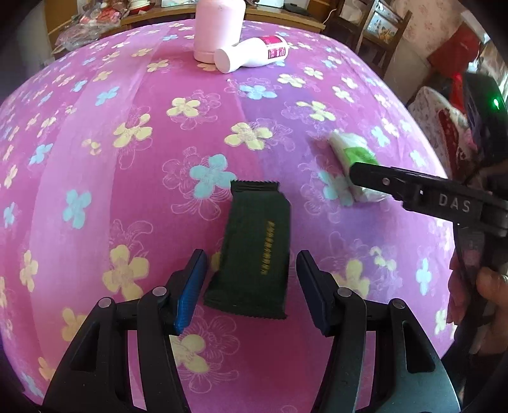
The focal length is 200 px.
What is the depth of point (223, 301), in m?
0.107
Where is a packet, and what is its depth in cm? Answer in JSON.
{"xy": [352, 156], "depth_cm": 16.4}
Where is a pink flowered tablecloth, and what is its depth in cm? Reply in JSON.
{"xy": [126, 158], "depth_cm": 14.5}
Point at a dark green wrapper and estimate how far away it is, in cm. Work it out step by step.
Pixel: (254, 250)
Edge pixels: (221, 247), (289, 251)
Apparent span = √((289 − 221)² + (251 − 247)²) = 68 px
Physical span ≈ 4.2 cm
Depth = focal length × physical span / apparent span = 200 × 4.2 / 68 = 12.4 cm
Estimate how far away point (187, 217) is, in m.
0.136
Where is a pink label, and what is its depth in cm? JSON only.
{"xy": [276, 53], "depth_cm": 21.5}
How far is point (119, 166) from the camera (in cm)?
14.1
